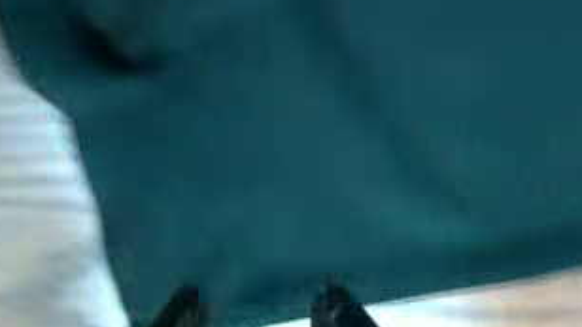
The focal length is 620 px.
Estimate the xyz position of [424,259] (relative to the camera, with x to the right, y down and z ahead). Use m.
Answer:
(0.051, 0.036, 0.243)

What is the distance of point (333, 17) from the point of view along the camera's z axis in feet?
0.632

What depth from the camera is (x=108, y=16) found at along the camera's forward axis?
18.0cm

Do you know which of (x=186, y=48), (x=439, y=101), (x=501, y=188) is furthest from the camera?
(x=501, y=188)

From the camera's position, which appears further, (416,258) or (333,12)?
(416,258)

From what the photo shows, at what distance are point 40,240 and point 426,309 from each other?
5.91 inches

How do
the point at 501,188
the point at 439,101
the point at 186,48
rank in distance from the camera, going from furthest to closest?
the point at 501,188 > the point at 439,101 > the point at 186,48

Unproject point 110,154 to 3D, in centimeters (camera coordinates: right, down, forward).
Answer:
(-6.0, -0.3, 20.2)

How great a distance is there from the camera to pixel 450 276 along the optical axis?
24.9 cm

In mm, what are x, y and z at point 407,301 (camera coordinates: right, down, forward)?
(46, 54, 251)

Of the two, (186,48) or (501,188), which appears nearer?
(186,48)

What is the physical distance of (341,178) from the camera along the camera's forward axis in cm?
22.0

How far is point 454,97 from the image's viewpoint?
8.35 inches

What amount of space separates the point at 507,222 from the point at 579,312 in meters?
0.063

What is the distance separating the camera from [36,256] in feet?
0.705

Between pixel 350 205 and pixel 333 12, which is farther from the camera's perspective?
pixel 350 205

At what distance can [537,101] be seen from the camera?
0.218 meters

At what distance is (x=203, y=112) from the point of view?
20.0 cm

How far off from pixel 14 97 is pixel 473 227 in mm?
170

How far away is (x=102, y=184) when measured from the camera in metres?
0.206

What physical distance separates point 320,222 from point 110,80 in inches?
3.55

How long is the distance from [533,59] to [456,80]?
28 millimetres

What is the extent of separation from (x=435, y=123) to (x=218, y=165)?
7.7 centimetres
